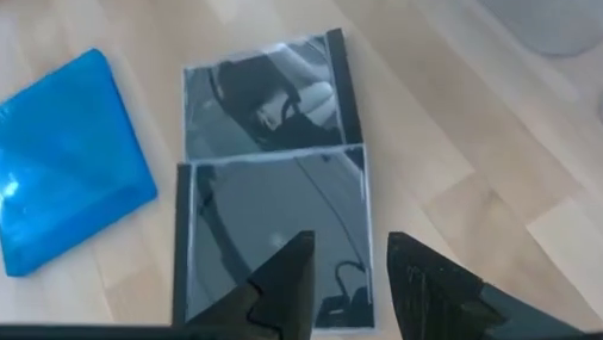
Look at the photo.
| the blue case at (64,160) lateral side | left |
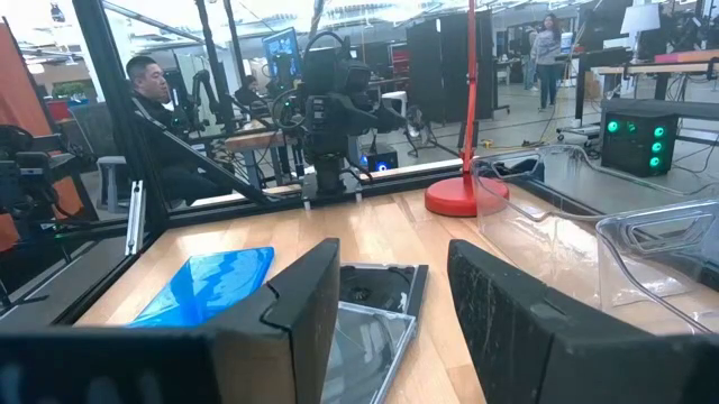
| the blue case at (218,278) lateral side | left |
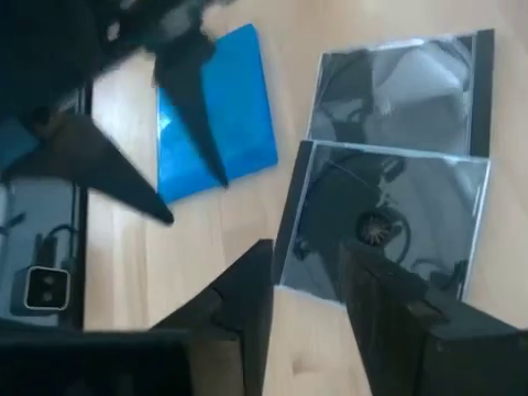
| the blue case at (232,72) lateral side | left |
